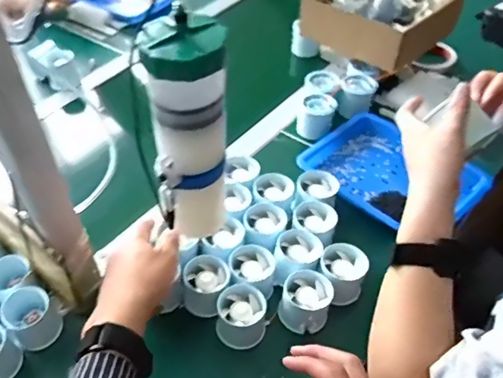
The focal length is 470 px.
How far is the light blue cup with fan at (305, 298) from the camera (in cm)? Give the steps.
Edges: (305, 269), (305, 334)
Real size ≈ 7.2 cm
Size in the image = 334 − 269 = 65 px
Depth = focal length × real size / size in the image = 470 × 7.2 / 65 = 52.1 cm
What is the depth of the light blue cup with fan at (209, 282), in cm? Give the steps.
Edges: (206, 254), (206, 318)
Real size ≈ 7.4 cm
Size in the image = 318 − 254 = 64 px
Depth = focal length × real size / size in the image = 470 × 7.4 / 64 = 54.3 cm
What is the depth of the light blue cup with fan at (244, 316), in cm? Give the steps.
Edges: (241, 282), (241, 350)
Real size ≈ 7.5 cm
Size in the image = 350 − 282 = 68 px
Depth = focal length × real size / size in the image = 470 × 7.5 / 68 = 51.8 cm
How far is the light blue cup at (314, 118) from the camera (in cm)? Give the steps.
Edges: (312, 93), (312, 142)
Real size ≈ 7.6 cm
Size in the image = 142 − 93 = 49 px
Depth = focal length × real size / size in the image = 470 × 7.6 / 49 = 72.9 cm
